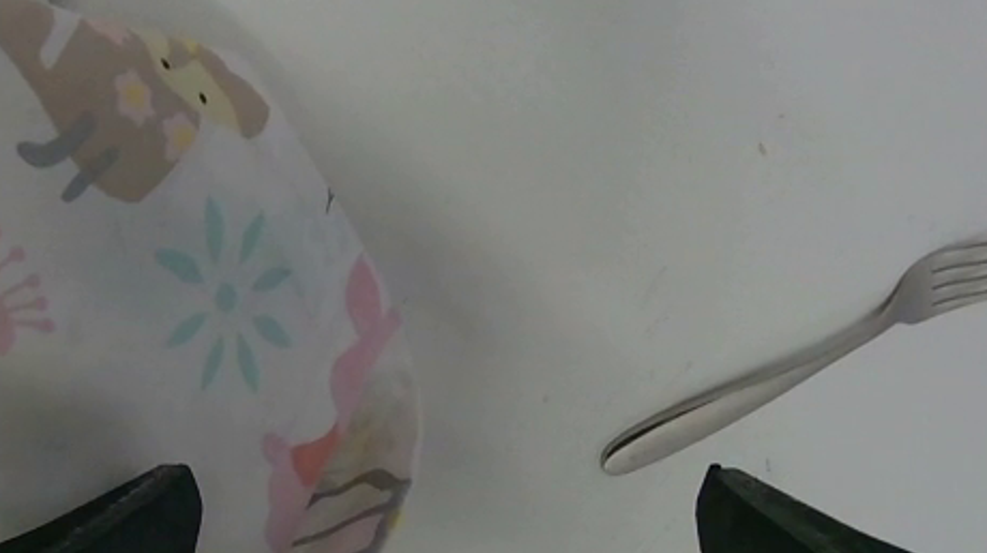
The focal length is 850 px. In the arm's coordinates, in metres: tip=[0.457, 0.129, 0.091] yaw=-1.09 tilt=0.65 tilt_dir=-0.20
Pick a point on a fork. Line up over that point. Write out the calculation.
Fork: at (970, 273)
Going straight down, the gripper lands at: (306, 341)
Offset right in the image ≈ 0.264 m
Offset up in the image ≈ -0.013 m, ignoring height (the point only appears above the landing spot because of the viewpoint)
Image right, in the arm's axes = (cos(yaw), sin(yaw)) = (cos(-1.09), sin(-1.09)) = (0.462, -0.887)
Image up, in the arm's axes = (-sin(yaw), cos(yaw)) = (0.887, 0.462)
Move = offset right × image right + offset up × image up = 0.264 × (0.462, -0.887) + (-0.013) × (0.887, 0.462) = (0.110, -0.240) m
Goal = tip + move = (0.457, 0.129) + (0.110, -0.240) = (0.567, -0.111) m
Length of the move = √(0.110² + (-0.240)²) = 0.264 m
Lined up to begin with (within 0.02 m)? 0.264 ≥ 0.02, so no
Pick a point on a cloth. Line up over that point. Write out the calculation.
Cloth: at (65, 266)
Going straight down, the gripper lands at: (306, 341)
Offset right in the image ≈ -0.054 m
Offset up in the image ≈ 0.041 m
Image right, in the arm's axes = (cos(yaw), sin(yaw)) = (cos(-1.09), sin(-1.09)) = (0.462, -0.887)
Image up, in the arm's axes = (-sin(yaw), cos(yaw)) = (0.887, 0.462)
Move = offset right × image right + offset up × image up = -0.054 × (0.462, -0.887) + 0.041 × (0.887, 0.462) = (0.011, 0.067) m
Goal = tip + move = (0.457, 0.129) + (0.011, 0.067) = (0.468, 0.196) m
Length of the move = √(0.011² + 0.067²) = 0.068 m
Lined up to begin with (within 0.02 m)? 0.068 ≥ 0.02, so no
